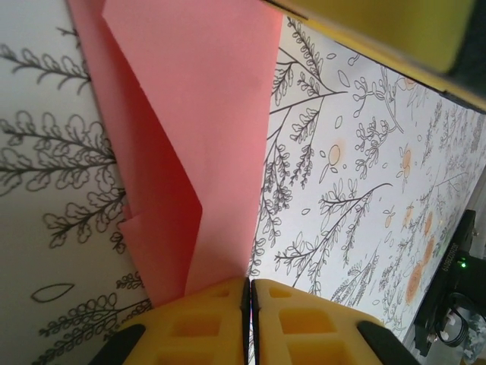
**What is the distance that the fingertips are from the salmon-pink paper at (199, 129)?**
5.4 cm.

